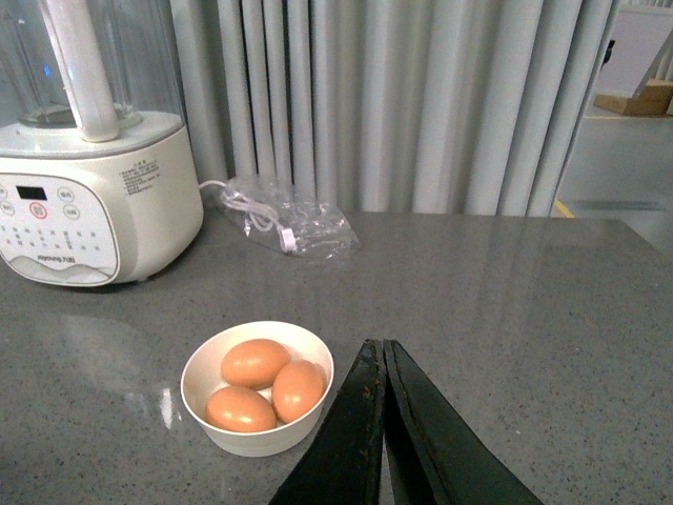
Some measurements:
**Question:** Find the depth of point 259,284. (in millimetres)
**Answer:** approx. 527 mm

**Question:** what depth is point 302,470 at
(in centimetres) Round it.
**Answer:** approx. 6 cm

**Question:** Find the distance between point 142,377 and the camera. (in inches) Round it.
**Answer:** approx. 15 in

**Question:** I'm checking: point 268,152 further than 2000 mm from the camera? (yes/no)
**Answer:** no

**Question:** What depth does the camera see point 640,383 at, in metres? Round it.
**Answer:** approx. 0.39 m

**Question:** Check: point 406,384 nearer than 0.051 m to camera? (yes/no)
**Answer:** no

